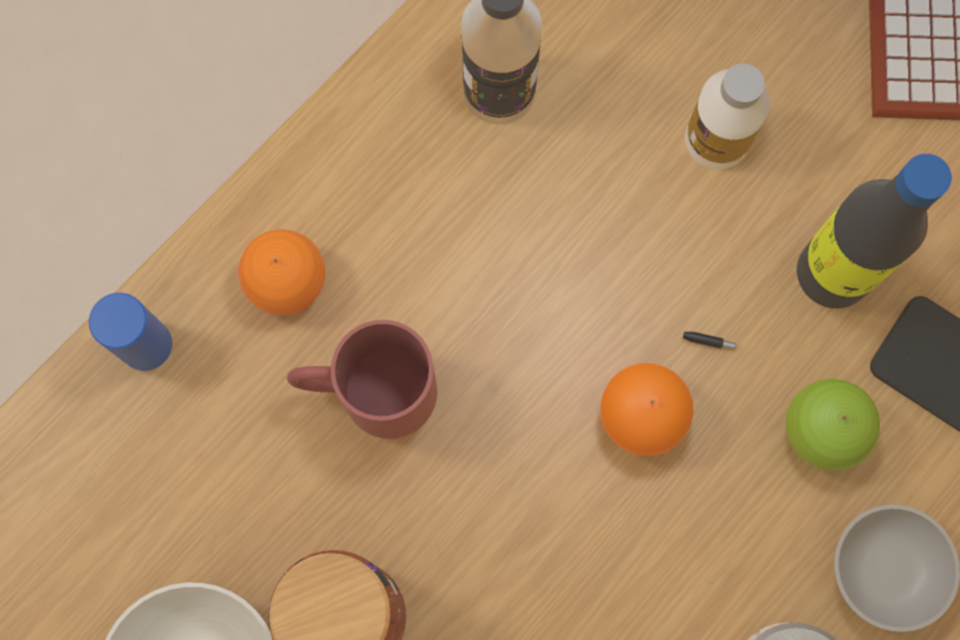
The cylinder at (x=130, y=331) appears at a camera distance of 976 mm.
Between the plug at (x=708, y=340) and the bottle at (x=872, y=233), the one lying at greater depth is the plug.
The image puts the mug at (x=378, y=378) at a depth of 1052 mm.
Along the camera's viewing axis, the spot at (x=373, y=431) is 1019 mm out.
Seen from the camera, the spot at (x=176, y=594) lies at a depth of 985 mm.
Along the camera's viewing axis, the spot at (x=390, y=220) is 1085 mm out.
